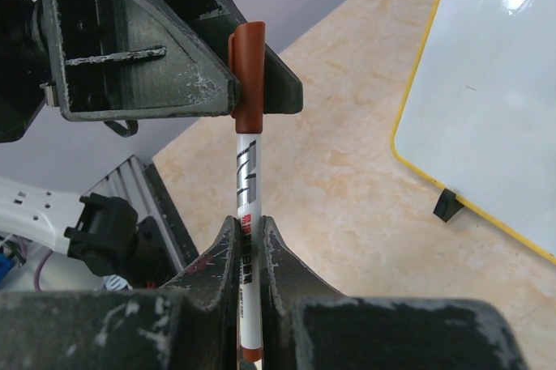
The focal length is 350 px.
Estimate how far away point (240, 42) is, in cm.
13.0
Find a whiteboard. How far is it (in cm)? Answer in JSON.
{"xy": [499, 130], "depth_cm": 31.1}
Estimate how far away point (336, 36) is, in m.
0.678
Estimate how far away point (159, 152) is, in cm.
72.2
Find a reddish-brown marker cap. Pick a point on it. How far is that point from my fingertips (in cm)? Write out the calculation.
Where the fingertips would meet: at (253, 226), depth: about 14.9 cm
Reddish-brown marker cap: at (246, 40), depth: about 12.9 cm
Ahead = object depth - fingertip depth = 12.9 - 14.9 = -2.0 cm
Right of the fingertips: about -0.2 cm
Down from the fingertips: about -7.1 cm
Distance = sqrt(ahead^2 + right^2 + down^2) = sqrt((-2.0)^2 + (-0.2)^2 + (-7.1)^2) = 7.4 cm
